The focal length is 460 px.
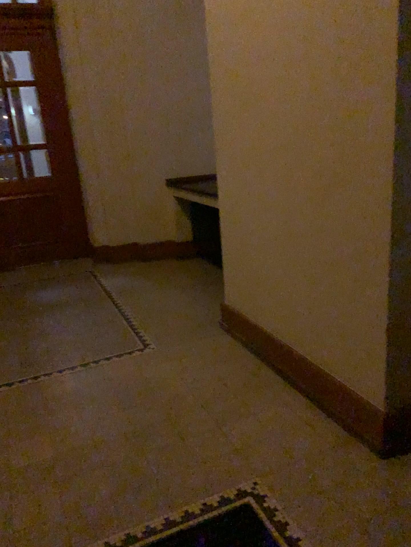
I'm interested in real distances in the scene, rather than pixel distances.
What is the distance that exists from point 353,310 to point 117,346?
1.84m

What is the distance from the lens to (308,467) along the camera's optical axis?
6.60ft

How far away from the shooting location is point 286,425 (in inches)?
90.8

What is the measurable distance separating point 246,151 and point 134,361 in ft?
5.11

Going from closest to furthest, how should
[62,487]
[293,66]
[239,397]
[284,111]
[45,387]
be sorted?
[62,487] < [293,66] < [284,111] < [239,397] < [45,387]

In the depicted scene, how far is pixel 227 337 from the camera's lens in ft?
11.0

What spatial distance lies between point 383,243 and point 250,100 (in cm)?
125

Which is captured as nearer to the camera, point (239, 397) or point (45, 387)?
point (239, 397)

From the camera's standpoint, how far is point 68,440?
91.7 inches

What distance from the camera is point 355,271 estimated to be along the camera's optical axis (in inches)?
80.7

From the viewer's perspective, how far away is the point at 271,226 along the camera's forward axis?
2.64m

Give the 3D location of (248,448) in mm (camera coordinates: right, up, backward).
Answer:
(207, -861, -2164)

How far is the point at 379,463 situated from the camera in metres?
2.00

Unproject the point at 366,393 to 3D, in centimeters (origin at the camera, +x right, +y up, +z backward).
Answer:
(74, -58, -210)

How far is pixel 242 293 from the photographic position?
10.6ft

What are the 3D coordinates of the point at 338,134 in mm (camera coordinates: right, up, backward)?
(580, 578, -1981)

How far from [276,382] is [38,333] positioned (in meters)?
2.00

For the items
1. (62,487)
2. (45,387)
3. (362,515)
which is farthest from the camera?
(45,387)

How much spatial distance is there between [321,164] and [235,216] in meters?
1.02

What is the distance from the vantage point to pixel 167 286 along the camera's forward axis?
4496mm

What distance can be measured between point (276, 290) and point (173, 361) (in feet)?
2.83

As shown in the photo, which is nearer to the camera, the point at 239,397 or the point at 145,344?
the point at 239,397

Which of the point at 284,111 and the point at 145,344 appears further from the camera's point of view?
the point at 145,344
